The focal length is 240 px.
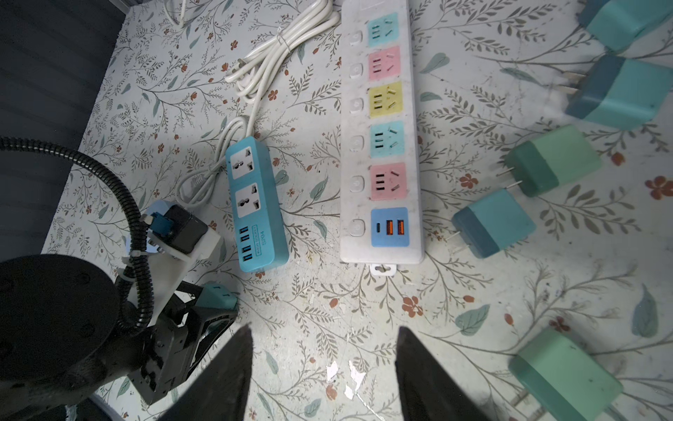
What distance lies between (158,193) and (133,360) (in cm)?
27.4

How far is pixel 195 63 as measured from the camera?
1.425 ft

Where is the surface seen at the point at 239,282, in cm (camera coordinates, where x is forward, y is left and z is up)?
(30.6, 11.0, -9.3)

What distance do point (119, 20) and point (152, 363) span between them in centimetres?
79.2

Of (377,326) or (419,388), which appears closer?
(419,388)

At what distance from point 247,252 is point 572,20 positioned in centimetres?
39.5

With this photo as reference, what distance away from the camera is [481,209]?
199mm

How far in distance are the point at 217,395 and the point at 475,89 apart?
306 millimetres

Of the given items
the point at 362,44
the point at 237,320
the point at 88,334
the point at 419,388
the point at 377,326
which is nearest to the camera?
the point at 419,388

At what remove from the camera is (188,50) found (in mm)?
451

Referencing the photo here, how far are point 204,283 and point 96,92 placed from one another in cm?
59.5

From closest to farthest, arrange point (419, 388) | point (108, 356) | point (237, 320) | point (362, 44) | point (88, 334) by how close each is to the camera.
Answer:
point (419, 388)
point (88, 334)
point (108, 356)
point (362, 44)
point (237, 320)

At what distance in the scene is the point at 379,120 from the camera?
24.6 centimetres

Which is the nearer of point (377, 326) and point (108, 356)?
point (108, 356)

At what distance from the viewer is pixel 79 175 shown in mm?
509

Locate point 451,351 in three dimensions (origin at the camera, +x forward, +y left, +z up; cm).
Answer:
(20.9, -11.3, -12.1)

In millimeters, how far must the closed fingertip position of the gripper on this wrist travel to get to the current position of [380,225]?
144

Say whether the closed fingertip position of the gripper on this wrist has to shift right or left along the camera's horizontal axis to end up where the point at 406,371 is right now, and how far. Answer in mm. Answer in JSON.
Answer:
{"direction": "right", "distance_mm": 31}

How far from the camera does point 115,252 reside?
1.350 ft

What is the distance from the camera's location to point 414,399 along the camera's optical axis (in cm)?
8.1

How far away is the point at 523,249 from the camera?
0.205m

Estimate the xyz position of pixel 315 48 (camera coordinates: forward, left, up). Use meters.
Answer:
(0.337, 0.013, 0.209)

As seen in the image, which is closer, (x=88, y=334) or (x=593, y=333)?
(x=88, y=334)

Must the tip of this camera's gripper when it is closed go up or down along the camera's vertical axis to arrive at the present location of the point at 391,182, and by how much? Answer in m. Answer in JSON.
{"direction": "up", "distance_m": 0.071}

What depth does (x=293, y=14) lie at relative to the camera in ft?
1.204

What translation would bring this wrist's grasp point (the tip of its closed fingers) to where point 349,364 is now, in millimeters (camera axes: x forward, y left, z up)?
(143, -26, -100)

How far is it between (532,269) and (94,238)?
25.84 inches
